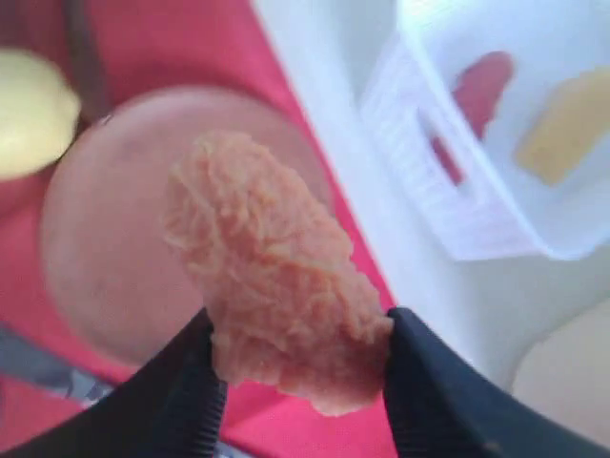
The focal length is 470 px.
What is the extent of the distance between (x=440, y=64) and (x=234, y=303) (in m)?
0.263

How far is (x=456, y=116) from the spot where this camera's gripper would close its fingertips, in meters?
0.135

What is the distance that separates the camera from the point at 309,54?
30.2 centimetres

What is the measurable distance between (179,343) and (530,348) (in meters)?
0.254

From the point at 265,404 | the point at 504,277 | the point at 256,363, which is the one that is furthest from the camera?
the point at 504,277

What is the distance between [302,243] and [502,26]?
29.4 centimetres

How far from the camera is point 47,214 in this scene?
23.9 cm

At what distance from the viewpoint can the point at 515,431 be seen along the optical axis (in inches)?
2.58

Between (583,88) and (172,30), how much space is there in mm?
250

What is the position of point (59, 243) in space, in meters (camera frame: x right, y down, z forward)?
(-0.122, 0.017, 0.238)

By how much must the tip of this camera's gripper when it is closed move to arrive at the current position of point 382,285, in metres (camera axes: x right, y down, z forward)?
(0.044, 0.010, 0.151)

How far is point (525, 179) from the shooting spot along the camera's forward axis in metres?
0.306

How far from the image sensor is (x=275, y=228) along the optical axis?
10.3cm

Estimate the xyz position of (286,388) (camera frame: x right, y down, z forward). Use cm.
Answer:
(-0.3, 3.0, 7.9)

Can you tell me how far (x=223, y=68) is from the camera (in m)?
0.283

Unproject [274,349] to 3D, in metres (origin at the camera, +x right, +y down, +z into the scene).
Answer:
(-0.006, 0.028, 0.094)

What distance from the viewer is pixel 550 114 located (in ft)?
0.983

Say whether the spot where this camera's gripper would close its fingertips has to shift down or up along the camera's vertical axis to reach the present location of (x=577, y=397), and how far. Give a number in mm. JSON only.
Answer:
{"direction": "down", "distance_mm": 51}

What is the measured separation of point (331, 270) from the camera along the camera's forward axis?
3.99 inches

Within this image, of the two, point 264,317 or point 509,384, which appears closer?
point 264,317

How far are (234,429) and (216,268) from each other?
0.040 meters

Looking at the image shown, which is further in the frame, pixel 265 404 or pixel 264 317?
pixel 264 317

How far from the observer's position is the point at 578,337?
255mm

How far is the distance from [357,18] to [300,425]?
278mm

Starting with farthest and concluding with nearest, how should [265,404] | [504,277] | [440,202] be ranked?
[504,277]
[440,202]
[265,404]

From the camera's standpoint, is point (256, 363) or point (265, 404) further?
point (256, 363)

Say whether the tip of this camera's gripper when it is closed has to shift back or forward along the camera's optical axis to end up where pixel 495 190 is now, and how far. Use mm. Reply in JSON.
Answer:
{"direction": "forward", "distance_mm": 89}
